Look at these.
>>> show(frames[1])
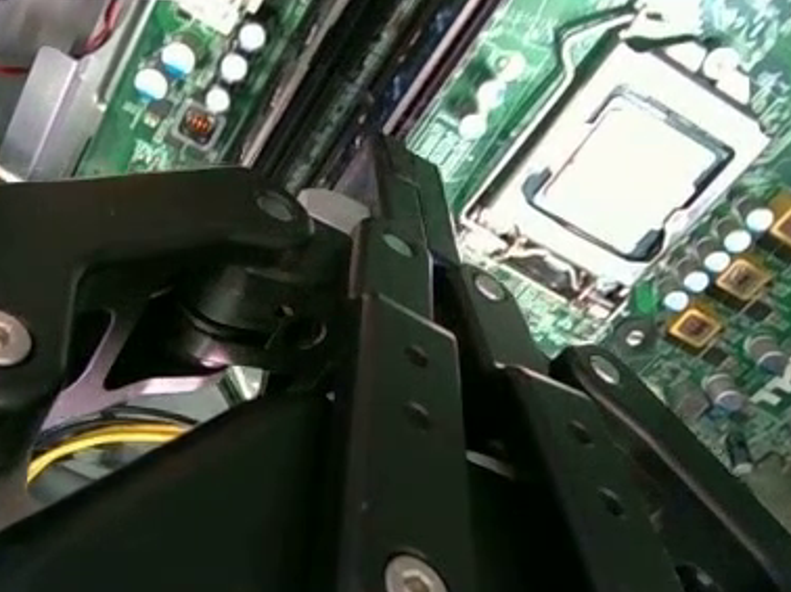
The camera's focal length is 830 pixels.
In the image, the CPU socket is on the right.
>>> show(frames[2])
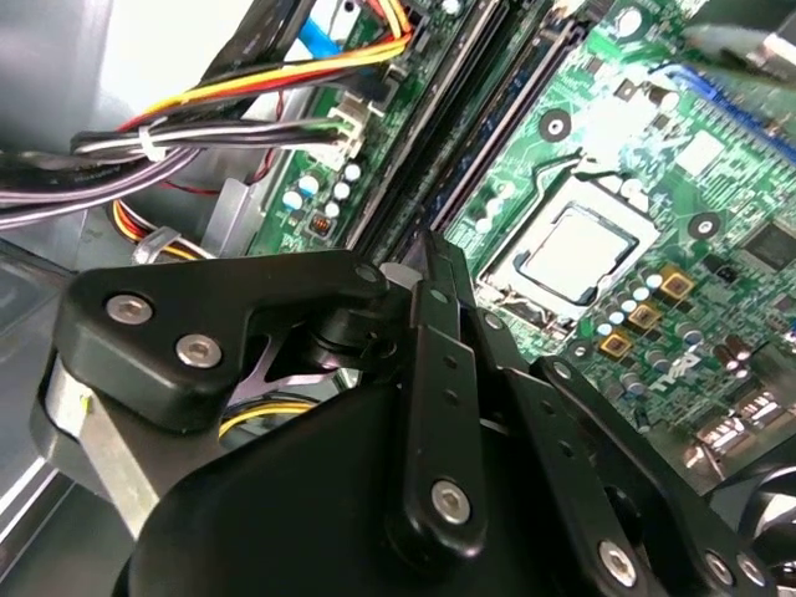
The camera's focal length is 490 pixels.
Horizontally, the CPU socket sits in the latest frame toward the right.
